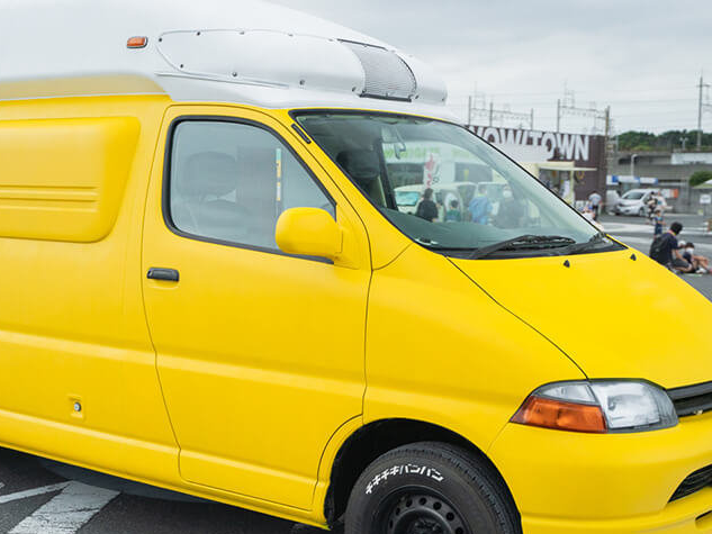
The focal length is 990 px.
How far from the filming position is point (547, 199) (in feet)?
15.7

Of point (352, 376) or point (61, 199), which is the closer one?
point (352, 376)

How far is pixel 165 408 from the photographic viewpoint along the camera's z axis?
427 cm

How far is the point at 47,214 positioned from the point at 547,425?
8.40 ft

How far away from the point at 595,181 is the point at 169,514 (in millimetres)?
64382

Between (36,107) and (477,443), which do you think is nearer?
(477,443)

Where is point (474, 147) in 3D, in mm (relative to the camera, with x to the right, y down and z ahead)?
(585, -594, 4973)

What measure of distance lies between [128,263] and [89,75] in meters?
1.02

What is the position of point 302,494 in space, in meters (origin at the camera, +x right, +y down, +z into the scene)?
(-0.22, 0.91, 3.97)

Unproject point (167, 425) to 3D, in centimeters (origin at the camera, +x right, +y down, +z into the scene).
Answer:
(-83, 70, 429)

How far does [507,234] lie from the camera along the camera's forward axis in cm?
414

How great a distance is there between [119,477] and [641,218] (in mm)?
55939

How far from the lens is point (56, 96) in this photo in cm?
486

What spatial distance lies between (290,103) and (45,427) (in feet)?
6.53

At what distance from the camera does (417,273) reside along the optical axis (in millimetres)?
3697

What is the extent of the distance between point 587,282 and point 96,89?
2469 millimetres

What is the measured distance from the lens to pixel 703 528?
12.1 feet

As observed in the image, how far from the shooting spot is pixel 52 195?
461 centimetres

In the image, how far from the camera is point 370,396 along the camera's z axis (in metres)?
3.75

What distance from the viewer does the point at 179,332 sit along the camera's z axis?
4186mm

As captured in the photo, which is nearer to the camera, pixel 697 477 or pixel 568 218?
pixel 697 477
